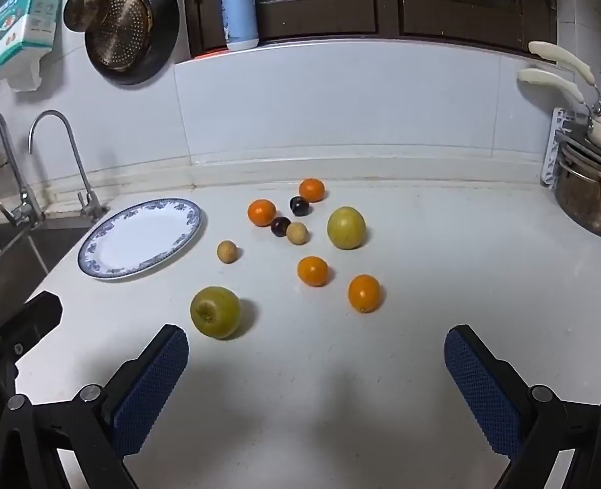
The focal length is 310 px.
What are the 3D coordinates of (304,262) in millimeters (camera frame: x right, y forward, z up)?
(4, 330, -20)

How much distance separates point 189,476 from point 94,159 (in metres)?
0.69

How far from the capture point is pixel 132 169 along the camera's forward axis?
60.0 cm

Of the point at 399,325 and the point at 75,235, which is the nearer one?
the point at 399,325

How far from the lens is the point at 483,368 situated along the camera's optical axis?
76 mm

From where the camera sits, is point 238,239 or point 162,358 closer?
point 162,358

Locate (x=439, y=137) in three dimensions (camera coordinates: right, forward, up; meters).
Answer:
(0.249, 0.496, 0.191)

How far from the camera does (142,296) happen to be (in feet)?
1.12

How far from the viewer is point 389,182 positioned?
0.53 metres

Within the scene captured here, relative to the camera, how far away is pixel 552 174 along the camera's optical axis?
1.491 ft

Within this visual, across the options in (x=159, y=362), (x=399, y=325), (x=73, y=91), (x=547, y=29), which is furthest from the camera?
(x=73, y=91)

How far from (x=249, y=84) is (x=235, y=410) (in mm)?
486

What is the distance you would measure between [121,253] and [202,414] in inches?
11.90

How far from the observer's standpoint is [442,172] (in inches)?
20.37

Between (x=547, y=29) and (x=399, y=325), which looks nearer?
(x=399, y=325)

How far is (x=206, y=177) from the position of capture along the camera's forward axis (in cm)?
58.2

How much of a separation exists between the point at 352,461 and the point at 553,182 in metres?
0.61

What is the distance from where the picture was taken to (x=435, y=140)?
0.50 meters

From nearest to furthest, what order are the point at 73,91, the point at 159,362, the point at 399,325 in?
the point at 159,362 → the point at 399,325 → the point at 73,91

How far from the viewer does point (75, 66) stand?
46.3 centimetres

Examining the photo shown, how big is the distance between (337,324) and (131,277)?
10.98 inches

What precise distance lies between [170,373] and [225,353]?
0.619ft

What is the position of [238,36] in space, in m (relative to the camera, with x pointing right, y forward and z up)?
(-0.111, 0.439, 0.354)
